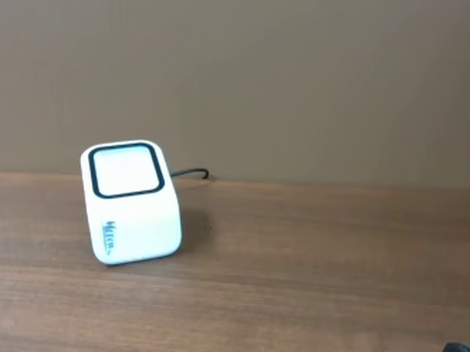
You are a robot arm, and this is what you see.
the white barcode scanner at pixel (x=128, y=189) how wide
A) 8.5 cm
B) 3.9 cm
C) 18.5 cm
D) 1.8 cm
A
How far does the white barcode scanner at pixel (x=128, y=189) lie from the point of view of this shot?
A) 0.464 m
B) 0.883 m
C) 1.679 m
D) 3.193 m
A
